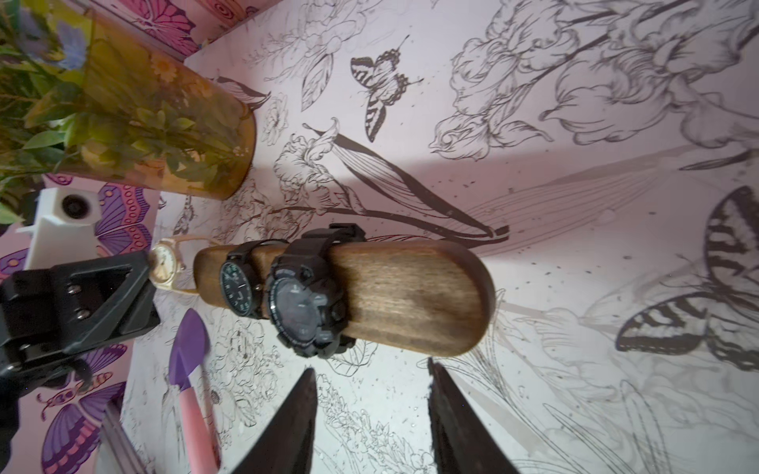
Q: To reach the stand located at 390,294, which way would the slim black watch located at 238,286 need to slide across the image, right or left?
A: right
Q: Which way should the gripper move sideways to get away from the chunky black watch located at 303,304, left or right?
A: right
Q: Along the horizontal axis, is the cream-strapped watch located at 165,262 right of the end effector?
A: no
